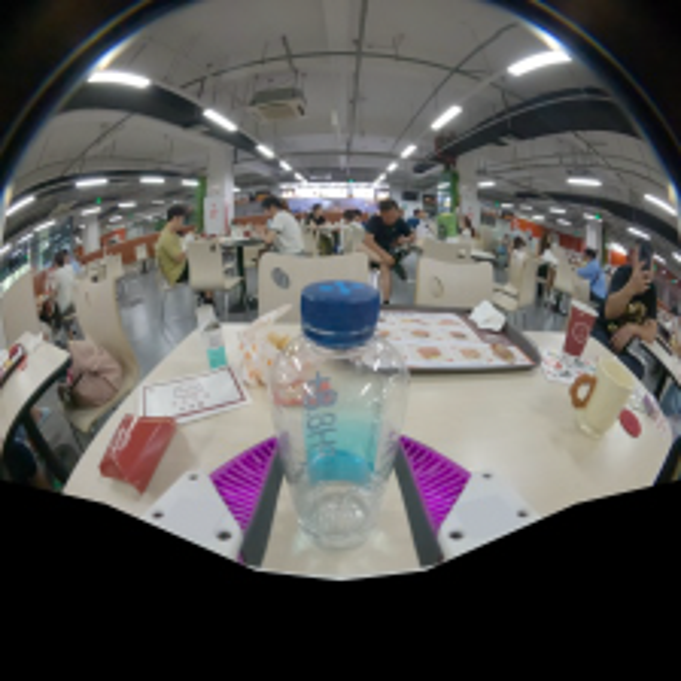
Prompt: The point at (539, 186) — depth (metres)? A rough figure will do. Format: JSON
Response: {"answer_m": 5.0}

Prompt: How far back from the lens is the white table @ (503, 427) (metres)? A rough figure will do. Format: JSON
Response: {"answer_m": 0.3}

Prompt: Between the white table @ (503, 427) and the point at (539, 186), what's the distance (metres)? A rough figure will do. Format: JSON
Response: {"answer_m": 8.6}

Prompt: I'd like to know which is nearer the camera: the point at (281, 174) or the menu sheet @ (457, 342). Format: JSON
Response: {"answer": "menu sheet @ (457, 342)"}

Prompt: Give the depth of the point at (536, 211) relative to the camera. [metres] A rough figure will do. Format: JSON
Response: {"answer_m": 5.5}

